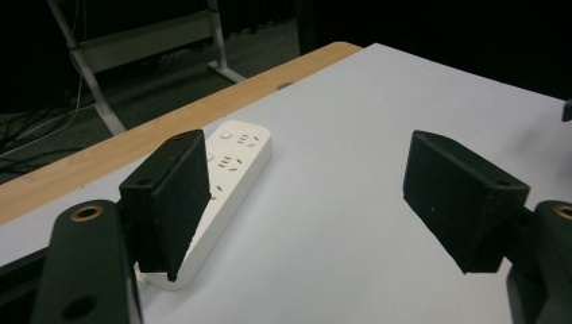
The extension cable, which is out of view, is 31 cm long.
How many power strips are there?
One

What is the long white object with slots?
A power strip

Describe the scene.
A gripper's two dark jaws reach over a wooden table covered with a large white sheet. A white power strip lies on the sheet, partly hidden by the left jaw. Behind the table are a dark floor, some cables and a pale metal frame.

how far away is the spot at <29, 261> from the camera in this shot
0.063 m

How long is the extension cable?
31 cm

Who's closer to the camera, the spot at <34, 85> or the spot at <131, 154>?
the spot at <131, 154>

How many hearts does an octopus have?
Three

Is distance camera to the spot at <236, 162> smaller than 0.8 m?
yes

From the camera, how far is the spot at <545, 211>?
0.067 m

